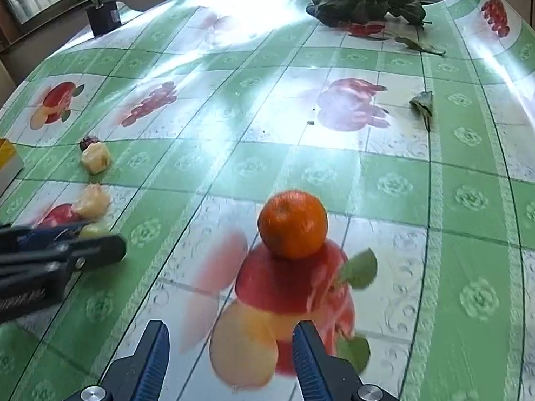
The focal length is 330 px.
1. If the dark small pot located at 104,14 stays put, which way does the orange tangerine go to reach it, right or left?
left
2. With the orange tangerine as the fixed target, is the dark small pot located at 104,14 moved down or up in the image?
down
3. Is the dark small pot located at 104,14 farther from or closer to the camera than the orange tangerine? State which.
farther
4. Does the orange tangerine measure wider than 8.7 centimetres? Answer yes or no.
no
